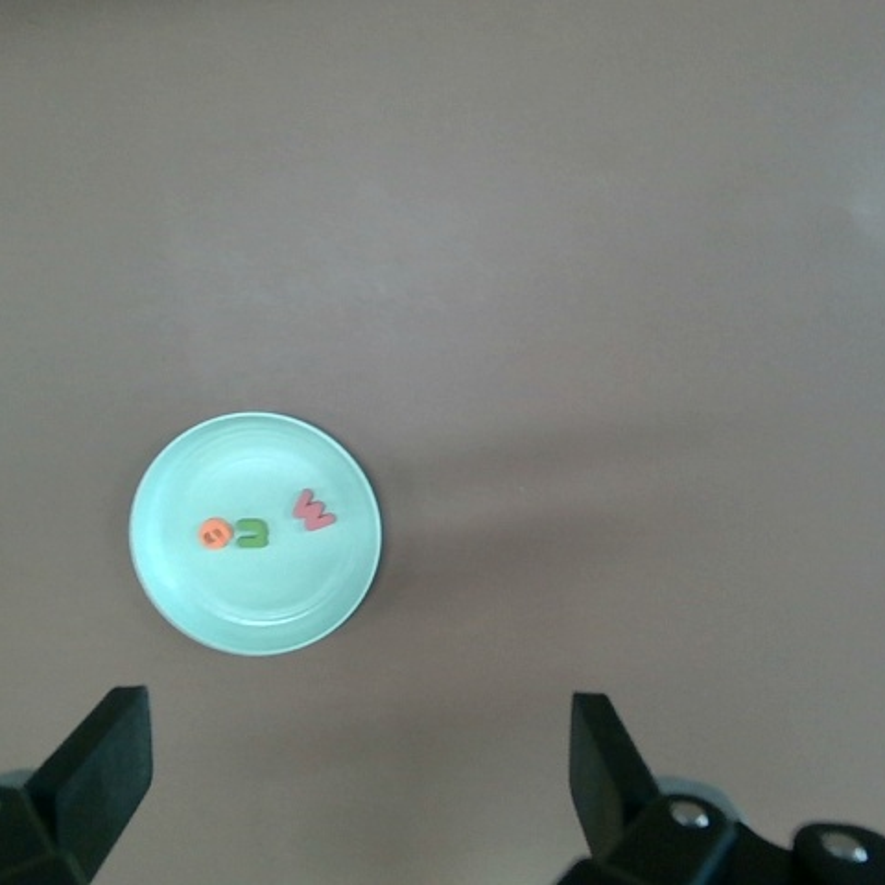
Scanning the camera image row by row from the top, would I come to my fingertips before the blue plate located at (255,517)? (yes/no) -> no
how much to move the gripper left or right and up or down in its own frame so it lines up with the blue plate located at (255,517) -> left 4.5 inches, then down 1.9 inches
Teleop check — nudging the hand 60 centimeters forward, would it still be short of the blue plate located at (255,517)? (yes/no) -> no
